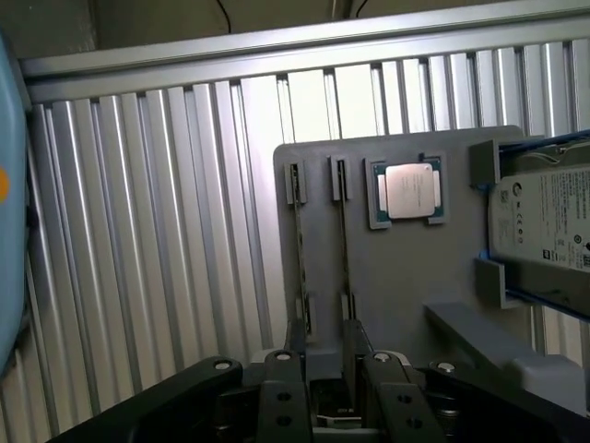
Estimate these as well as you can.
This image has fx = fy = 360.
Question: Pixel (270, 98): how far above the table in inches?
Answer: 0.0 in

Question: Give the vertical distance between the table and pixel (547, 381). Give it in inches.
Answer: 5.7 in

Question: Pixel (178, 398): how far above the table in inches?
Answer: 9.0 in

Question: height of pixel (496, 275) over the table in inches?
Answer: 1.7 in

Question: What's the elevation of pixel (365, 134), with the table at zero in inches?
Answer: 0.0 in

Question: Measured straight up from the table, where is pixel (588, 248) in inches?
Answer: 4.5 in

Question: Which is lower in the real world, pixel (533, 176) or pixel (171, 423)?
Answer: pixel (533, 176)

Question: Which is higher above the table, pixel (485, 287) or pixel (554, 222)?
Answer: pixel (554, 222)

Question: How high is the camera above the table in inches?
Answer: 12.2 in

